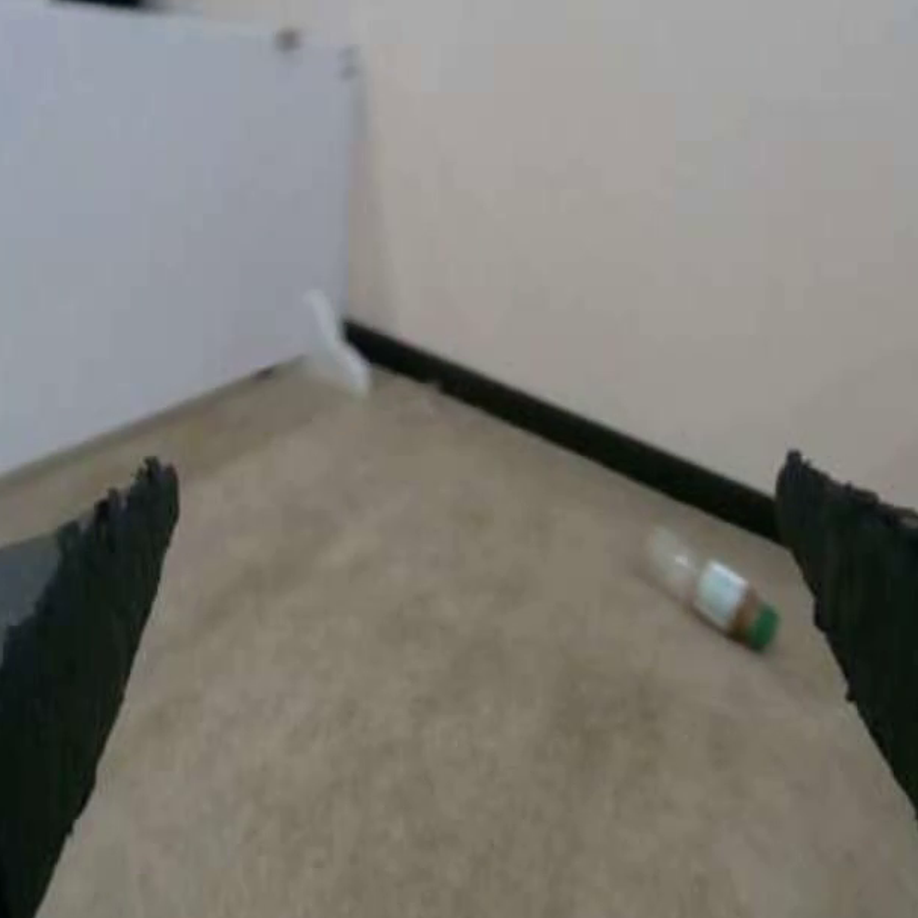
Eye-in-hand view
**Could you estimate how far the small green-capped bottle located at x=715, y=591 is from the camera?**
Approximately 866 mm

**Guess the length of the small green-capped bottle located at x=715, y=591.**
Approximately 188 mm

